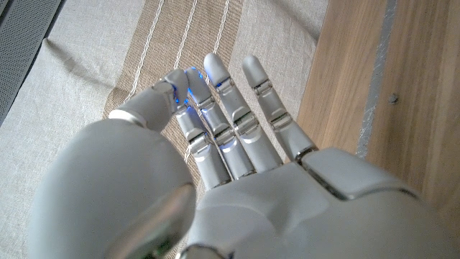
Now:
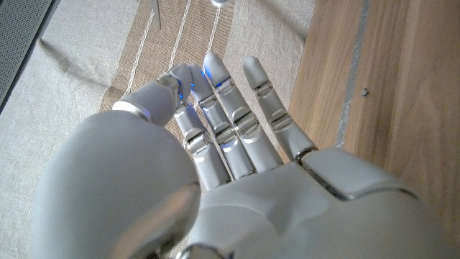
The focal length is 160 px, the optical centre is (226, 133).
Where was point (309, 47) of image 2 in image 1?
[322, 46]
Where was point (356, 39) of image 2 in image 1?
[380, 37]
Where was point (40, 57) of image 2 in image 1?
[46, 57]
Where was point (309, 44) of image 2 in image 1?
[322, 43]
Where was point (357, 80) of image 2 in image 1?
[383, 83]
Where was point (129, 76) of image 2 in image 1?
[133, 76]
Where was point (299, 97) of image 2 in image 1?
[311, 100]
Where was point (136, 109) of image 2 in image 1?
moved
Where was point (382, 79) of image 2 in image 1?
[417, 83]
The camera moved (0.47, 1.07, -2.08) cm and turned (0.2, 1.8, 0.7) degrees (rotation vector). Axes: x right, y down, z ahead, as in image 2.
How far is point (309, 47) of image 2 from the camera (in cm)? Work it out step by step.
In image 1: (322, 46)
Lens distortion: small, but non-square pixels can throw off triangulation
Depth by eye ≈ 49.5 cm
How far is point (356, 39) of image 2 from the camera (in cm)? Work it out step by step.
In image 1: (380, 37)
Lens distortion: small, but non-square pixels can throw off triangulation
Depth by eye ≈ 28.1 cm
